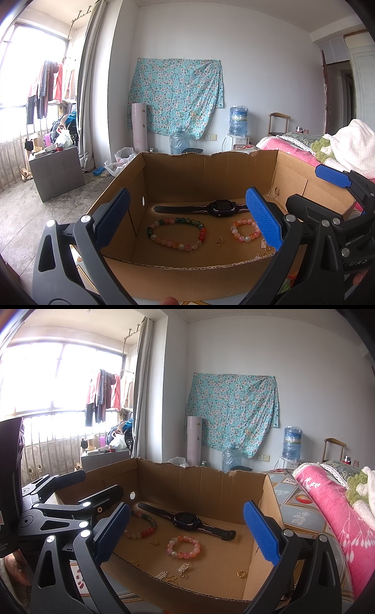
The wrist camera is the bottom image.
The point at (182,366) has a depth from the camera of 2.19 metres.
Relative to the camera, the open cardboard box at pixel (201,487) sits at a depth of 0.34 metres.
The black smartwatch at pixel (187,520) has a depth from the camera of 0.31 metres.
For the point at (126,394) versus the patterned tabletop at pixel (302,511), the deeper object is the point at (126,394).
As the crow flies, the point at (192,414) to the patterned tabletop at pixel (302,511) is 2.50 metres.
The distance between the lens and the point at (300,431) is 1.48 metres.
